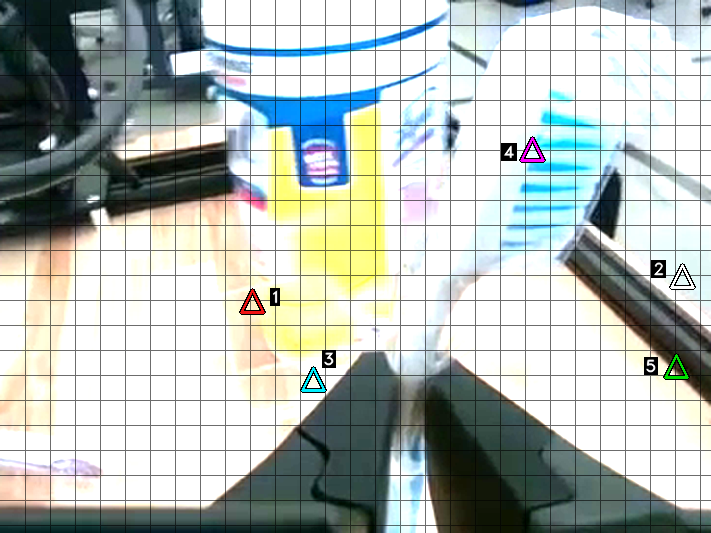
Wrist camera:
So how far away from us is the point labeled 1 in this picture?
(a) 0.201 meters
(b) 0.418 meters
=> (b) 0.418 meters
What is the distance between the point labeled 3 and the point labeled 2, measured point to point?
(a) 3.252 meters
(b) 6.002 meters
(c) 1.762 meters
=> (c) 1.762 meters
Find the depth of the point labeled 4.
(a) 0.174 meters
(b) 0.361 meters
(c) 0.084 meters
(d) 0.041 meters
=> (c) 0.084 meters
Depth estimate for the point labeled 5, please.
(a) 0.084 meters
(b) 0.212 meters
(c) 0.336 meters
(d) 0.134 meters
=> (c) 0.336 meters
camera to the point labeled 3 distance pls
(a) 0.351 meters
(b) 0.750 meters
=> (a) 0.351 meters
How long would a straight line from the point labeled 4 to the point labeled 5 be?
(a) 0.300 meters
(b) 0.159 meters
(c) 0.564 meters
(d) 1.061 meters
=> (a) 0.300 meters
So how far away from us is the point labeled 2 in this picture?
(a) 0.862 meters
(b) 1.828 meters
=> (b) 1.828 meters
